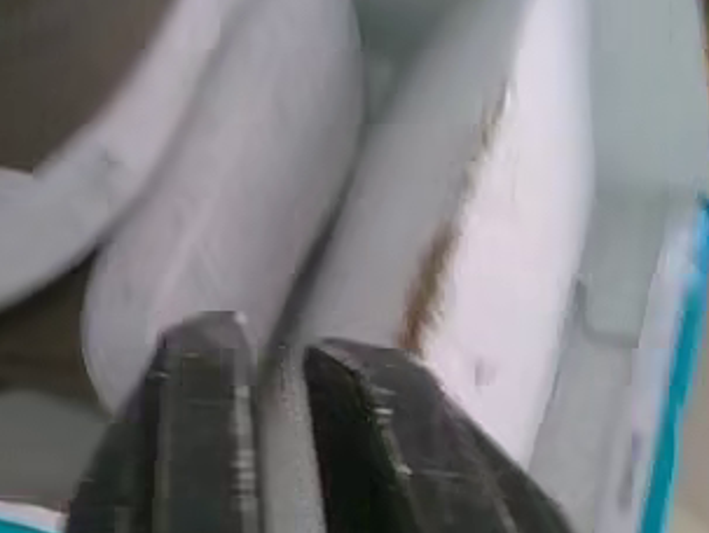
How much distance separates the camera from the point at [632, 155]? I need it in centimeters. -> 32.2 centimeters.
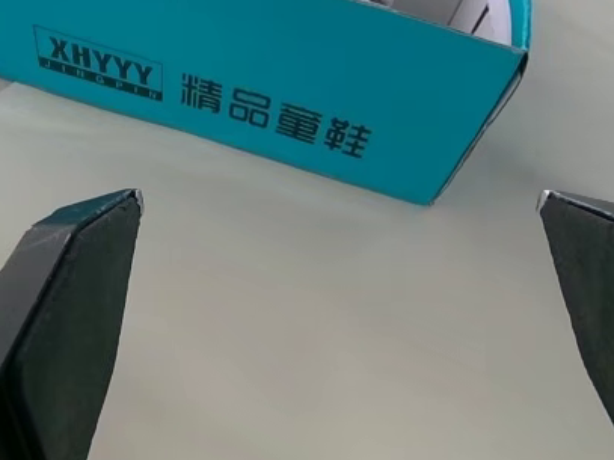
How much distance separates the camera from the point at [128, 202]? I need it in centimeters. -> 9.6 centimeters.
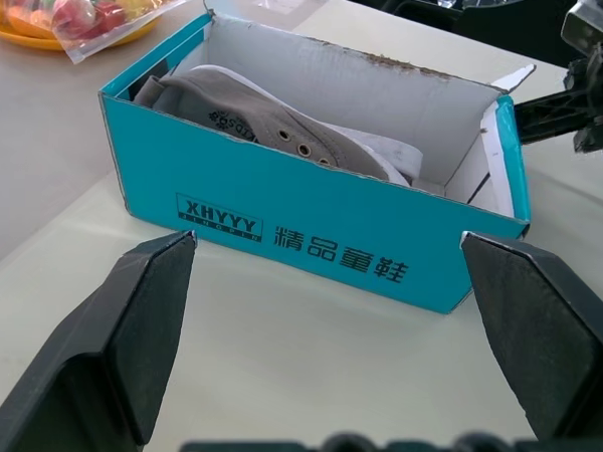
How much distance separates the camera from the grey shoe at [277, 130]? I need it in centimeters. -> 23.6 centimeters.
